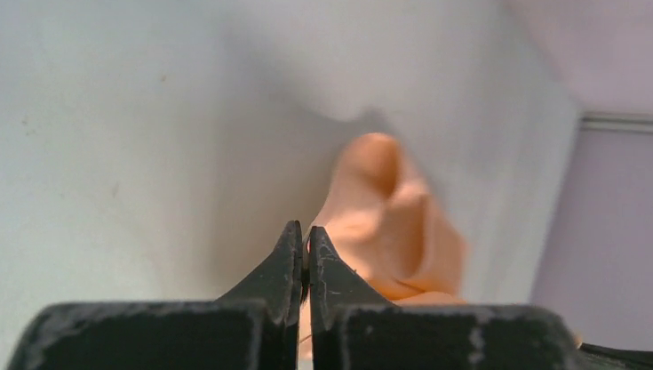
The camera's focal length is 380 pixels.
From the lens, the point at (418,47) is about 13.7 inches away.
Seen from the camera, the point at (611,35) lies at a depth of 19.1 inches.
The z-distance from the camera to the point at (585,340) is 29.4 inches.
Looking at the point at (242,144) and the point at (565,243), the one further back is the point at (565,243).
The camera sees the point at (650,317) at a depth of 27.2 inches.
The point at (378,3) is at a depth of 11.9 inches.
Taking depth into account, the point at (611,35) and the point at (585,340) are 22.4 inches apart.
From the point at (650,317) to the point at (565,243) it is 6.9 inches.
